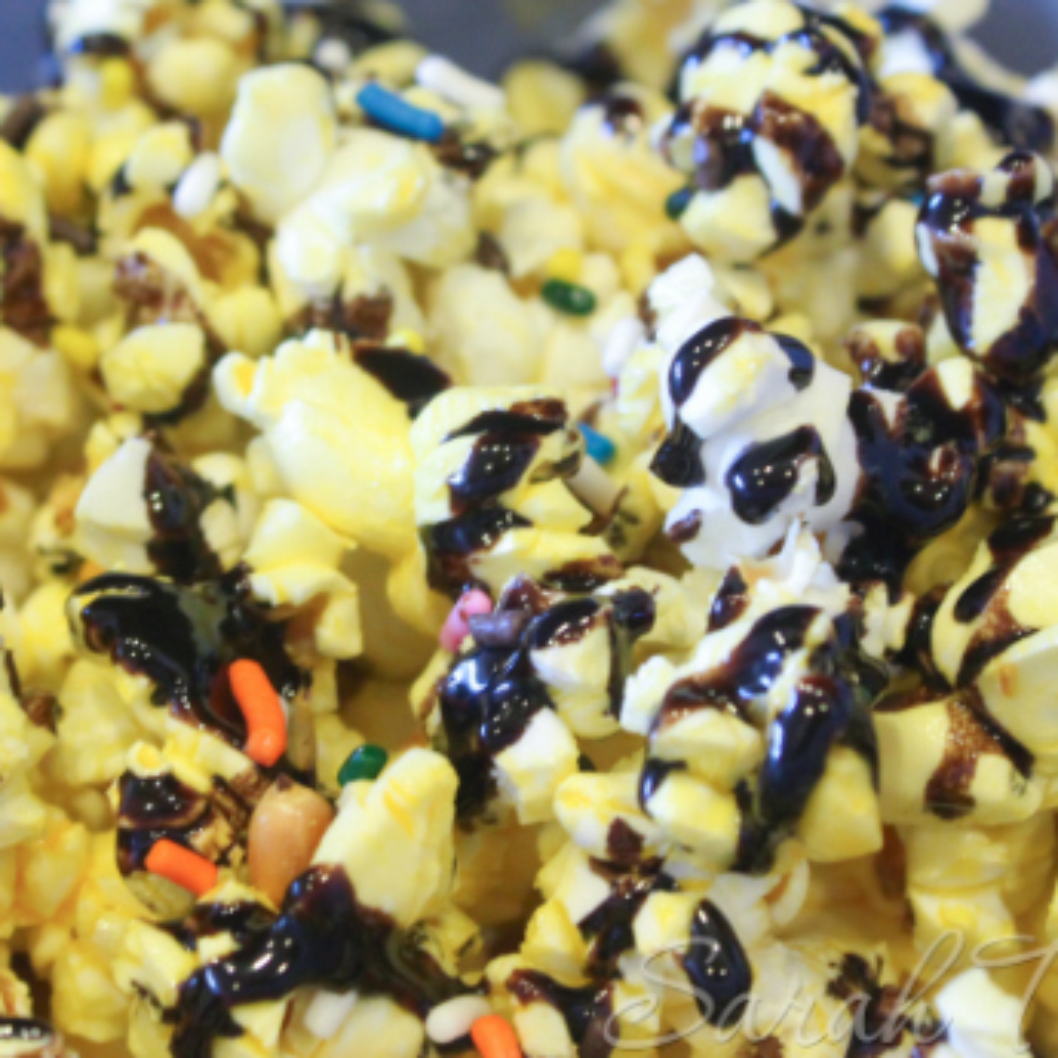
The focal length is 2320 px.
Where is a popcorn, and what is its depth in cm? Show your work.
Position in the image: (743, 427)
Edges: (688, 259), (783, 538)
Apparent size = √((783 − 688)² + (538 − 259)²) = 295 px
Actual size ≈ 2.6 cm
Distance = focal length × actual size ÷ apparent size = 2320 × 2.6 ÷ 295 = 20.4 cm
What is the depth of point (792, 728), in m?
0.187
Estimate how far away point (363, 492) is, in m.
0.220
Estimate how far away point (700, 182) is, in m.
0.237
